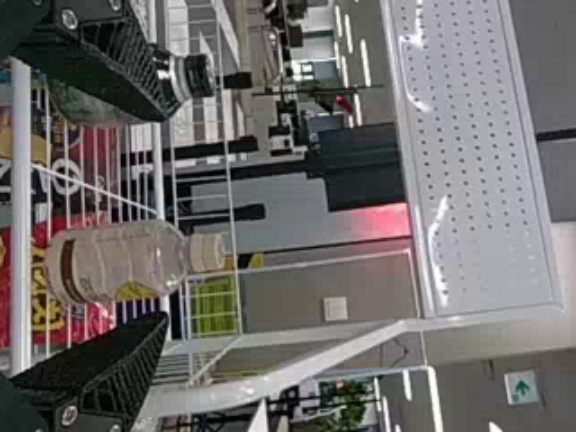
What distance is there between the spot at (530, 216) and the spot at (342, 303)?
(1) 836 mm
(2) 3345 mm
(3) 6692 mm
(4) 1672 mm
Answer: (4)
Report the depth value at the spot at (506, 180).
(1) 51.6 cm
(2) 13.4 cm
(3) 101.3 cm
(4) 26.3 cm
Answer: (1)
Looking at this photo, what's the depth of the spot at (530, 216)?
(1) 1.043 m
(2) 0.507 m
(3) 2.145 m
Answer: (2)
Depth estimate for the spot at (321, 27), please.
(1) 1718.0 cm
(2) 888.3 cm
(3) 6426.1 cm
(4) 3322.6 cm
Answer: (2)
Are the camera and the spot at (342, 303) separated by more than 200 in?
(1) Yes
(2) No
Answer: (2)
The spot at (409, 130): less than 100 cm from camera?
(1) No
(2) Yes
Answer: (2)
